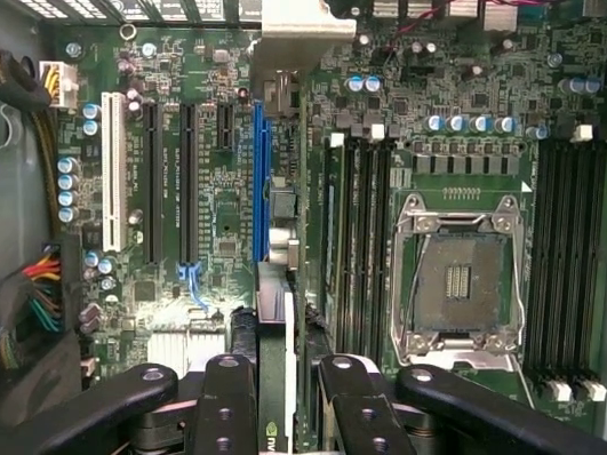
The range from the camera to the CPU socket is 10.3 inches.
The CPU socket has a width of 2.9 inches.
